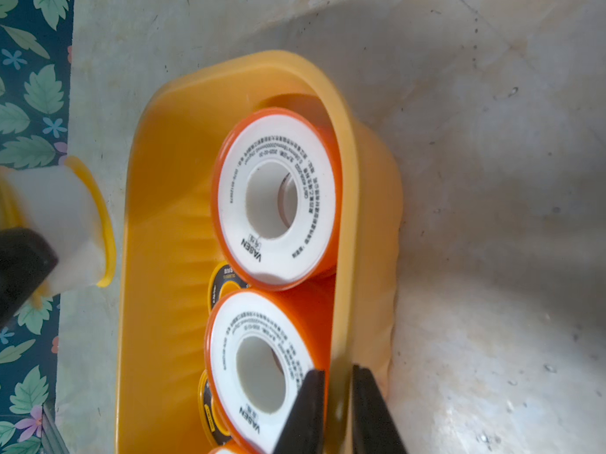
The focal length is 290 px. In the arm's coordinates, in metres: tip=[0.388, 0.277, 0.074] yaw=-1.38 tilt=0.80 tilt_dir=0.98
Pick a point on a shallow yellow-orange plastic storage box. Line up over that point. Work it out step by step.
Shallow yellow-orange plastic storage box: pixel (198, 106)
Where the gripper would land: (391, 342)
Offset right in the image ≈ -0.080 m
Offset up in the image ≈ 0.105 m
Image right, in the arm's axes = (cos(yaw), sin(yaw)) = (cos(-1.38), sin(-1.38)) = (0.190, -0.982)
Image up, in the arm's axes = (-sin(yaw), cos(yaw)) = (0.982, 0.190)
Move = offset right × image right + offset up × image up = -0.080 × (0.190, -0.982) + 0.105 × (0.982, 0.190) = (0.088, 0.099) m
New position = tip + move = (0.388, 0.277) + (0.088, 0.099) = (0.476, 0.376) m
Length of the move = √(0.088² + 0.099²) = 0.132 m
Lined up before moving (within 0.02 m)? 0.132 ≥ 0.02, so no
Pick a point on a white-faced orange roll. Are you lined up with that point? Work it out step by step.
White-faced orange roll: pixel (276, 181)
Where the gripper would land: (391, 342)
Offset right in the image ≈ -0.042 m
Offset up in the image ≈ 0.069 m
Image right, in the arm's axes = (cos(yaw), sin(yaw)) = (cos(-1.38), sin(-1.38)) = (0.190, -0.982)
Image up, in the arm's axes = (-sin(yaw), cos(yaw)) = (0.982, 0.190)
Move = offset right × image right + offset up × image up = -0.042 × (0.190, -0.982) + 0.069 × (0.982, 0.190) = (0.060, 0.054) m
New position = tip + move = (0.388, 0.277) + (0.060, 0.054) = (0.448, 0.331) m
Length of the move = √(0.060² + 0.054²) = 0.081 m
Lined up (within 0.02 m)? 0.081 ≥ 0.02, so no
